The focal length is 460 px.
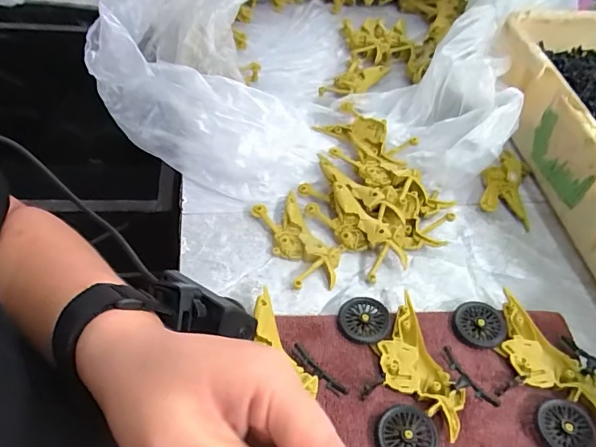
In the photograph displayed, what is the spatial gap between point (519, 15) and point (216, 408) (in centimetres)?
51.0

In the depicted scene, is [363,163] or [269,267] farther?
[363,163]

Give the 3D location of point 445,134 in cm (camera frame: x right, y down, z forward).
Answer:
(14.4, -8.7, 45.6)

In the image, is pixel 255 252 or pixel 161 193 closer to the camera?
pixel 255 252

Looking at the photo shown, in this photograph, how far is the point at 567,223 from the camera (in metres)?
0.434

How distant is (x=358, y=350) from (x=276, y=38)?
1.443 feet

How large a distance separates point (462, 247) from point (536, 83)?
7.25 inches

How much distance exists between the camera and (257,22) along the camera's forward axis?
62.8cm

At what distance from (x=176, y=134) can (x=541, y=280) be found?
0.352 m

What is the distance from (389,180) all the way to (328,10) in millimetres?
364

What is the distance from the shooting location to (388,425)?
30.1 centimetres

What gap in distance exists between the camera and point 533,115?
1.536ft

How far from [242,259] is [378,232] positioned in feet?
0.381

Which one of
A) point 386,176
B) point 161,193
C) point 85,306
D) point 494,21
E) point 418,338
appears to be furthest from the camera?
point 161,193

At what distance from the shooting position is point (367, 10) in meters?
0.675

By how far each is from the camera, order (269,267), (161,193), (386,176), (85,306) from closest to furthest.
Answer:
(85,306)
(269,267)
(386,176)
(161,193)

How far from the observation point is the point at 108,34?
456mm

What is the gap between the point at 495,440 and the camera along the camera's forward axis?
31.0 centimetres

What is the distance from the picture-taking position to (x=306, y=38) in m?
0.625

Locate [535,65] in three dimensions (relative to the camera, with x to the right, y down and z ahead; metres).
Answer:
(0.231, -0.154, 0.458)

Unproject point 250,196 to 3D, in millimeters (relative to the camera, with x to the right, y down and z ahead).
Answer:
(-44, -25, 423)

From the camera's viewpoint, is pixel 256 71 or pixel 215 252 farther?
pixel 256 71

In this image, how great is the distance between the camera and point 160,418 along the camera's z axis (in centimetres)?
16.1
